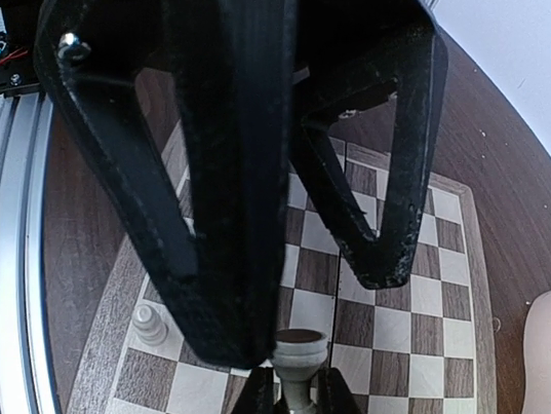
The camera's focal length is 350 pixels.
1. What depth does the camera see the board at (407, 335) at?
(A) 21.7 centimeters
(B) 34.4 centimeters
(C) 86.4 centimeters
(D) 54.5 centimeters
A
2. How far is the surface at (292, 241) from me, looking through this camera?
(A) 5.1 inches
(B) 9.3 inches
B
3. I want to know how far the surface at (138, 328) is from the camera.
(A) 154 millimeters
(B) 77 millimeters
A
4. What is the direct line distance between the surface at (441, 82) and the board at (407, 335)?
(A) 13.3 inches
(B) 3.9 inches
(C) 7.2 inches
C
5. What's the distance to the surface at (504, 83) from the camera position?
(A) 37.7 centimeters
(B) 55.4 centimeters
B
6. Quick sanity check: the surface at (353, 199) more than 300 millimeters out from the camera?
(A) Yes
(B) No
B
